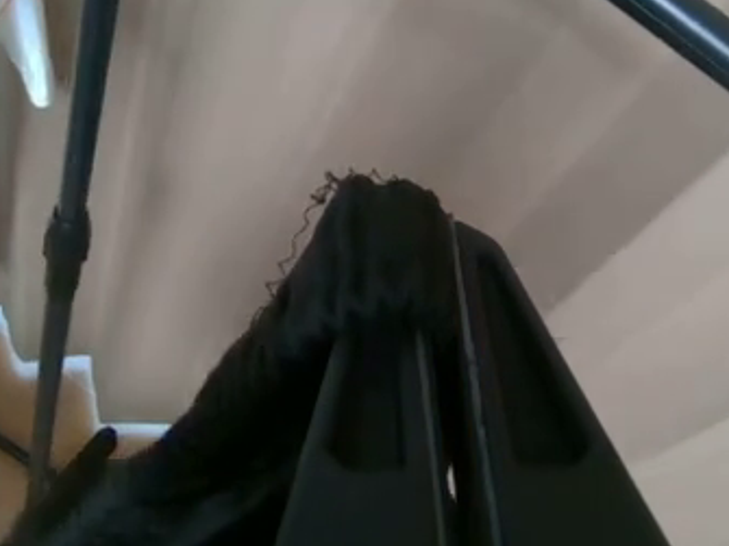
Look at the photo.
What's the distance from my viewpoint to the spot at (638, 273)?
Answer: approx. 0.582 metres
Would you say the spot at (5, 523) is behind the spot at (223, 296), depth-wise, from the camera's view?
Answer: yes
Guess how far the spot at (92, 383) is from the lens.
Answer: approx. 1.303 metres
Compute the depth of the spot at (373, 118) in camera coordinates.
Answer: approx. 0.637 metres
Quick one: depth of the spot at (9, 288)?
Answer: approx. 1.107 metres
